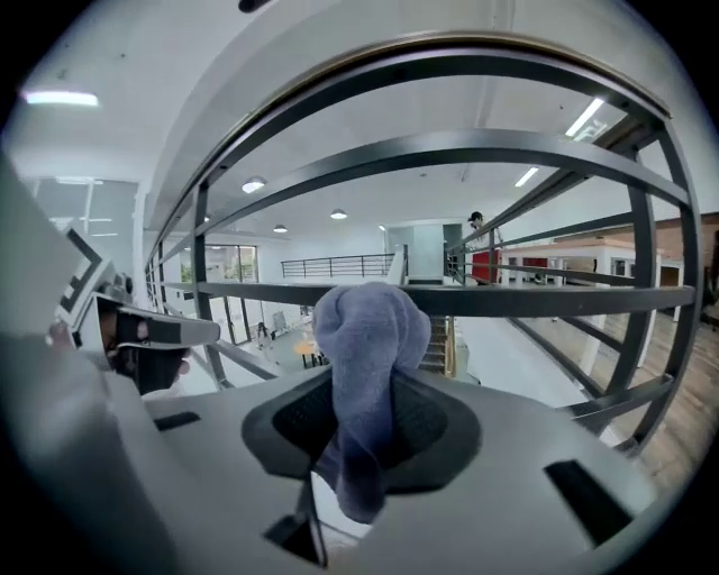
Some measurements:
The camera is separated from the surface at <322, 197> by 6.24m.
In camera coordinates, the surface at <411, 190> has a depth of 5.57m.
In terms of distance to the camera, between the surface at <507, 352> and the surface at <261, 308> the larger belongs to the surface at <261, 308>.
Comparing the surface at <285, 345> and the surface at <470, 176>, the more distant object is the surface at <285, 345>.
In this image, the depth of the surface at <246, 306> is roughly 6.98m.
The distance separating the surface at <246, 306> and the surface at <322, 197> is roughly 5.92m.
